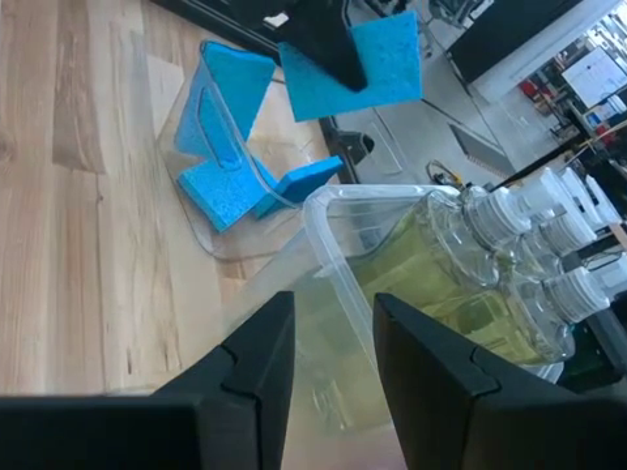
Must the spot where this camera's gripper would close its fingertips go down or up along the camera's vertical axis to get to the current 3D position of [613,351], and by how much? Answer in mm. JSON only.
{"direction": "down", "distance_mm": 607}

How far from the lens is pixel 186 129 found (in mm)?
389

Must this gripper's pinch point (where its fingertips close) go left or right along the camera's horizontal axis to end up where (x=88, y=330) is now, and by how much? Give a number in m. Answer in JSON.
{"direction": "left", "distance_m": 0.149}

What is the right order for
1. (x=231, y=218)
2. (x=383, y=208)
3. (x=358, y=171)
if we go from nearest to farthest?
(x=383, y=208) → (x=231, y=218) → (x=358, y=171)

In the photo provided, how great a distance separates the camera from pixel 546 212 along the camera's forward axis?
0.765 feet

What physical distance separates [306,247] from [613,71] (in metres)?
5.124

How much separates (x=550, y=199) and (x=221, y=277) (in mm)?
249

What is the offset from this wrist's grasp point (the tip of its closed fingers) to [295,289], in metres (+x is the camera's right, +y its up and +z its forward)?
(-0.017, -0.016, 0.166)

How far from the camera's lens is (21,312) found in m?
0.246

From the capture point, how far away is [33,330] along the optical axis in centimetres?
24.5

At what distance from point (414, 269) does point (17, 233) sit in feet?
0.829

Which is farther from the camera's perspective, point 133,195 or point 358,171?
point 358,171

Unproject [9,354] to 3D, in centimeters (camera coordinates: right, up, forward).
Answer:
(-17.2, -6.8, 23.1)

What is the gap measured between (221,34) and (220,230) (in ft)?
1.159

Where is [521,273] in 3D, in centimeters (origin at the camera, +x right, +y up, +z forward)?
(12.4, -2.3, 26.1)

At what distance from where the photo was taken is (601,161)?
3.154 meters

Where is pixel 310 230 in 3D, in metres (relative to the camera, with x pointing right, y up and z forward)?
(-0.002, 0.003, 0.252)

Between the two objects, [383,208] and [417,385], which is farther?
[383,208]

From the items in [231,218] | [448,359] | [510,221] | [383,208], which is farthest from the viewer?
[231,218]

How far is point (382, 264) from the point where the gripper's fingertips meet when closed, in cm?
16.3

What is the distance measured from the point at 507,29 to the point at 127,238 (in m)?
5.406

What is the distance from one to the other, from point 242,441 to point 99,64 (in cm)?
43.8

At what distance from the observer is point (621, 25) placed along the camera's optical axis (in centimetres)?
419.5

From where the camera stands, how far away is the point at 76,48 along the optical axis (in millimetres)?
386

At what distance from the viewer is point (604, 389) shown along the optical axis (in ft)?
7.949

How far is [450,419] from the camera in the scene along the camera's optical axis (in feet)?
0.222

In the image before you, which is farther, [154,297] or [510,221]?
[154,297]
